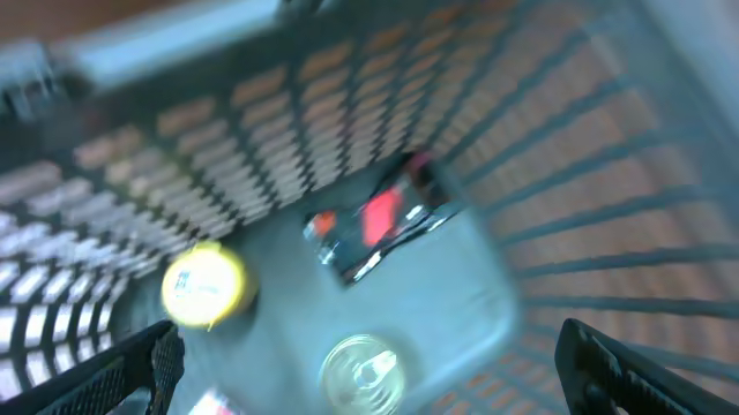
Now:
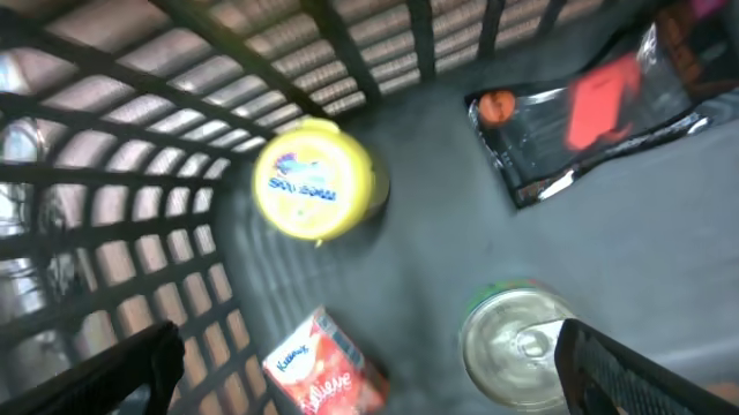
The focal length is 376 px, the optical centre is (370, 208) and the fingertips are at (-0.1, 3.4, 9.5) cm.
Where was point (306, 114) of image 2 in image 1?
[194, 239]
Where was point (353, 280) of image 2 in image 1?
[240, 360]
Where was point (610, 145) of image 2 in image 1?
[390, 240]
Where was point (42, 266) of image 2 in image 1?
out of view
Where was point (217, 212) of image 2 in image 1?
[118, 322]
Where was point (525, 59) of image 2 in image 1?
[336, 192]
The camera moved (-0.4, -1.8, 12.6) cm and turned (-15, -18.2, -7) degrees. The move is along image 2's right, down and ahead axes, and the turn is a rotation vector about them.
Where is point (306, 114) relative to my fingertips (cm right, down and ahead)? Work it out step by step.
Match in image 1: (194, 239)
Lens distortion: small, but the parallax is too slight for a reliable depth
Depth by eye ≈ 23.1 cm
Right of the camera = (x - centre x) * depth / focal length = (306 - 370) * 23.1 / 376 = -3.9 cm
Down from the camera = (y - centre y) * depth / focal length = (114 - 208) * 23.1 / 376 = -5.8 cm
From the fingertips = (right, down, depth) - fingertips = (-3.9, -5.8, 23.1) - (-0.1, 3.4, 9.5) = (-3.8, -9.2, 13.6) cm
Between the fingers? no
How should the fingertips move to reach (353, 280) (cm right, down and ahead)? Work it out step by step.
Match in image 1: (240, 360)
Lens distortion: small
Without the rotation = (240, 360) rotated by (15, 18.2, 7) degrees = (359, 241)
Disparity in y = 241 - 280 = -39 px
Pixels from centre = 241 - 208 = 33 px
Depth = (focal length * move down - pixels from centre * move ahead) / disparity = (376 * (-1.8) - 33 * 12.6) / (-39) = (-676.8 - 415.8) / (-39) = -1092.6 / (-39) = 28.0 cm
Right of the camera = (x - centre x) * depth / focal length = (353 - 370) * 28.0 / 376 = -1.3 cm
Down from the camera = (y - centre y) * depth / focal length = (280 - 208) * 28.0 / 376 = 5.4 cm
From the fingertips = (right, down, depth) - fingertips = (-1.3, 5.4, 28.0) - (-0.1, 3.4, 9.5) = (-1.2, 2.0, 18.5) cm
Between the fingers? no
